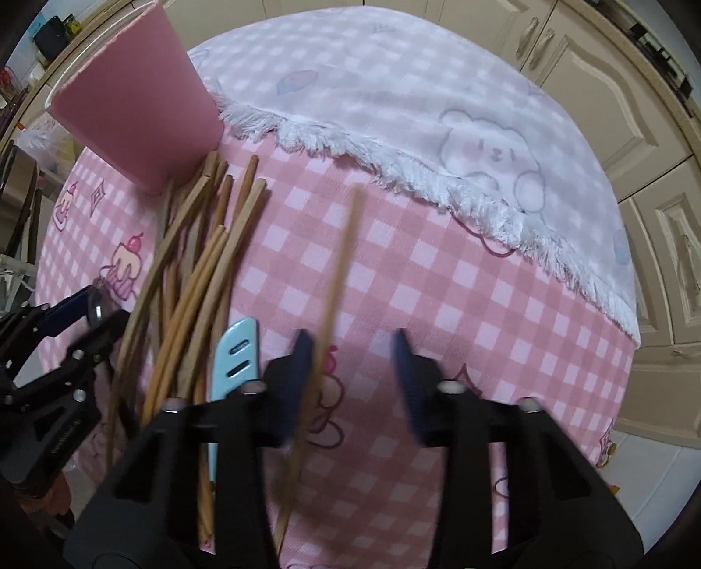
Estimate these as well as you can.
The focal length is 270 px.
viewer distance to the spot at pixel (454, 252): 133 mm.
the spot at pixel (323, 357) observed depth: 124 mm.
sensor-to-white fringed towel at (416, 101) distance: 151 mm.
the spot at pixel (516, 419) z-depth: 62 mm.
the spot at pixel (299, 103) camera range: 151 mm.
